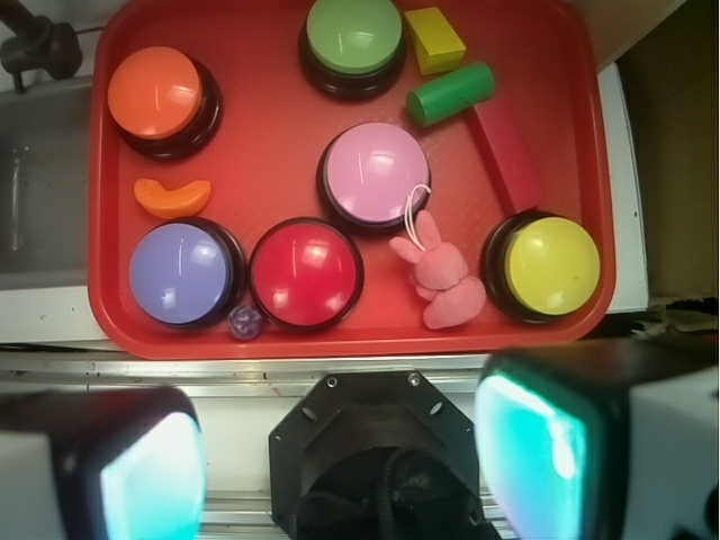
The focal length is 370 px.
Would you say pixel (206,133) lies more than 49 centimeters from where the camera is?
(A) No (B) Yes

(A)

Which sits in front relative to the camera, pixel (65,19) or pixel (404,206)?
(A) pixel (404,206) (B) pixel (65,19)

(A)

Let me know whether pixel (593,269) is farther from the camera than 20 centimeters.
(A) Yes (B) No

(A)

What depth would a depth sensor at the camera report for pixel (221,198)?
(A) 6.4 centimeters (B) 13.8 centimeters (C) 29.7 centimeters (D) 3.0 centimeters

(C)

Estimate how far pixel (206,133) lies from pixel (593,269) in the physical scene.
(A) 31.1 centimeters (B) 11.2 centimeters (C) 18.6 centimeters

(A)

